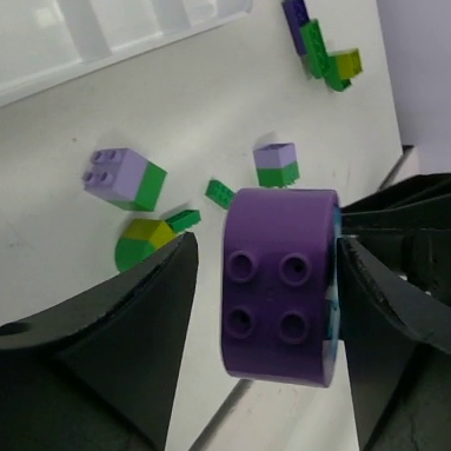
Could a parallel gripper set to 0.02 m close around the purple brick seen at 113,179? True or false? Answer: false
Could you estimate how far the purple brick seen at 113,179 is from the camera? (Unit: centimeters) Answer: 30.1 cm
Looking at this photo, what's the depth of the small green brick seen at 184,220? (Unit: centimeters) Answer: 37.4 cm
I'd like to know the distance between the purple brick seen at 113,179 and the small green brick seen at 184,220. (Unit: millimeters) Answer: 86 mm
